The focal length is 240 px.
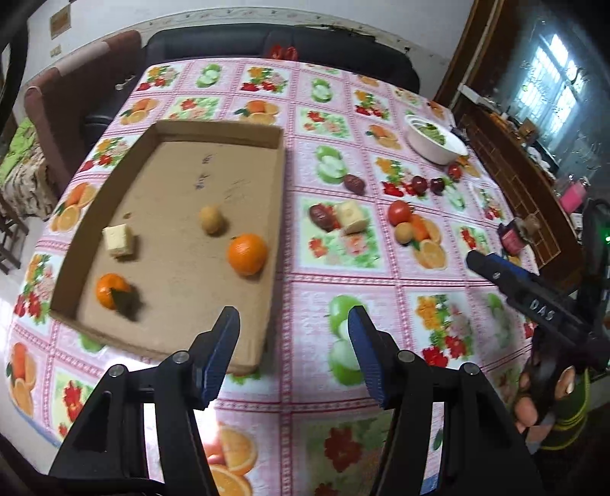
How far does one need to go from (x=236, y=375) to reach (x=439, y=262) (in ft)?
0.896

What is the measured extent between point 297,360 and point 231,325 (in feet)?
0.356

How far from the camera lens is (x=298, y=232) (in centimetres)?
25.6

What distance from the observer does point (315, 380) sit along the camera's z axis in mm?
176

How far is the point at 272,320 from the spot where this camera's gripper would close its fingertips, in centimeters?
7.8

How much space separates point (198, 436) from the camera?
47mm

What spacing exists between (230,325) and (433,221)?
0.325 metres

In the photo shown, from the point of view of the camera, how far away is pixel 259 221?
9.80 inches

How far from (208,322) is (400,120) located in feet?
1.856

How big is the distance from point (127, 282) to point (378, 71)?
1.677 m

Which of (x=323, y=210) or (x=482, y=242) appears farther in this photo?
(x=482, y=242)

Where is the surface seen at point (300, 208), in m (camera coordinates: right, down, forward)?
(0.009, -0.049, 0.275)

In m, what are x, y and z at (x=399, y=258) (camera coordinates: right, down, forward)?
(0.127, 0.010, 0.260)

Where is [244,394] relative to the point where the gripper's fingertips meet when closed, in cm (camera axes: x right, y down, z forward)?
(-3.9, 8.1, 3.0)

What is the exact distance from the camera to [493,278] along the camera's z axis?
0.448 feet

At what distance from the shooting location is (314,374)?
0.179 metres

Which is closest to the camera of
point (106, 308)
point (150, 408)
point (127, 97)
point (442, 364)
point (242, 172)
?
point (150, 408)

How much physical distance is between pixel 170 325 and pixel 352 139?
15.30 inches

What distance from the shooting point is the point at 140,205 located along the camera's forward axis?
233mm

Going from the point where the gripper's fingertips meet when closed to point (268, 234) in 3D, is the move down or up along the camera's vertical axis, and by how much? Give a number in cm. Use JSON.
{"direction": "up", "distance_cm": 5.0}

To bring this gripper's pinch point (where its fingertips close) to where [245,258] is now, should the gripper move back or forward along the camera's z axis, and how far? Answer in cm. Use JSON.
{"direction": "forward", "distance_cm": 6.2}

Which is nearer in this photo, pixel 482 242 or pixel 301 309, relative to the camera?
pixel 301 309

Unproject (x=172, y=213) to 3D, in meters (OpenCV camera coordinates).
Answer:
(-0.134, -0.041, 0.235)

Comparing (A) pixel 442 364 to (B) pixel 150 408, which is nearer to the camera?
(B) pixel 150 408

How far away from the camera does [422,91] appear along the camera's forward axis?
125.1 cm

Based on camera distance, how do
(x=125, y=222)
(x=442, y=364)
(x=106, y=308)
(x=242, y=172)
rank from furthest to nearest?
(x=242, y=172), (x=125, y=222), (x=442, y=364), (x=106, y=308)

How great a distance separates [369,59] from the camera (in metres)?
1.067
